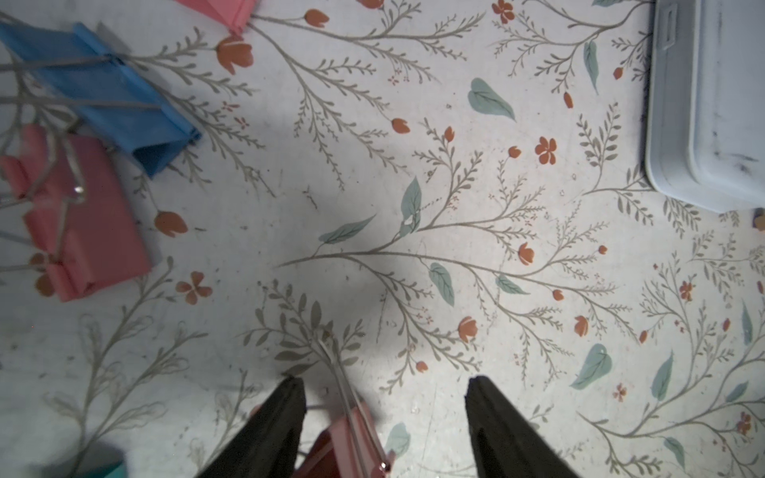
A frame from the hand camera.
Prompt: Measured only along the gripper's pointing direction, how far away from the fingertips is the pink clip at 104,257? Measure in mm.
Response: The pink clip at 104,257 is 17mm ahead.

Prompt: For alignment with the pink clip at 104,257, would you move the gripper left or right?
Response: Left, judging by the image.

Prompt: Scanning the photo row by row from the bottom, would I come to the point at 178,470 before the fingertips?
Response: Yes.

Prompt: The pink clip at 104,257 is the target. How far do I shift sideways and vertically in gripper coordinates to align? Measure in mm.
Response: Shift 95mm left and 41mm up.

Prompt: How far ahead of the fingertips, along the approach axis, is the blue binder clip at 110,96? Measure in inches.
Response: 1.8in or so.

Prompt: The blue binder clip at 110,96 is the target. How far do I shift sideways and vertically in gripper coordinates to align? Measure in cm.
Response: The gripper should go 9.9cm left and 8.7cm up.

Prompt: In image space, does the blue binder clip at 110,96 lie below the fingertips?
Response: No.

